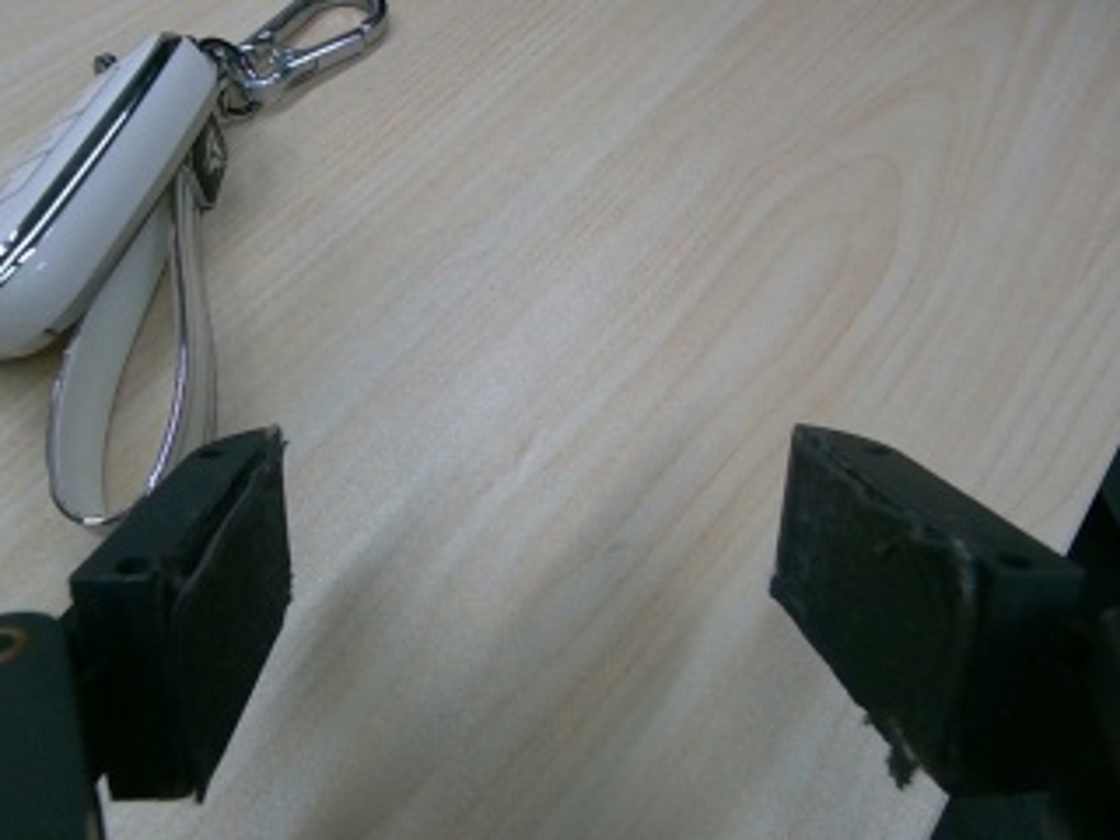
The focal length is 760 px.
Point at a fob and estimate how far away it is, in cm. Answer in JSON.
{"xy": [5, 288], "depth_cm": 11.7}
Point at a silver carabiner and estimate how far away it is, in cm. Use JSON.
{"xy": [267, 64], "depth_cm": 16.9}
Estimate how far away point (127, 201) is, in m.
0.126
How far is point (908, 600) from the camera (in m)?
0.072
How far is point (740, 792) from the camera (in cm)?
10.8
